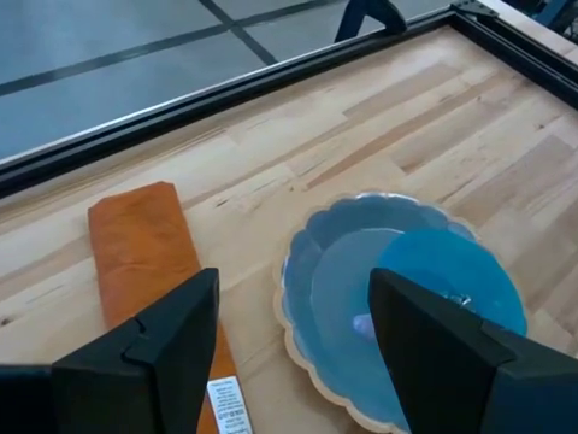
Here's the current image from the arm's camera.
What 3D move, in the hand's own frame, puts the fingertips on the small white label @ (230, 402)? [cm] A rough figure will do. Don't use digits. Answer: Left by three centimetres, down by fifteen centimetres, forward by eleven centimetres.
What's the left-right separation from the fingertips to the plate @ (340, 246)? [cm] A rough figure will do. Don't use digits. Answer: Right by six centimetres.
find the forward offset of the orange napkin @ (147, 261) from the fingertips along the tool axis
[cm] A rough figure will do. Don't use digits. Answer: Eighteen centimetres.
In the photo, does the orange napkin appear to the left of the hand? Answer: Yes.
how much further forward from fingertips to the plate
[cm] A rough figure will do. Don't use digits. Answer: Twenty-three centimetres.
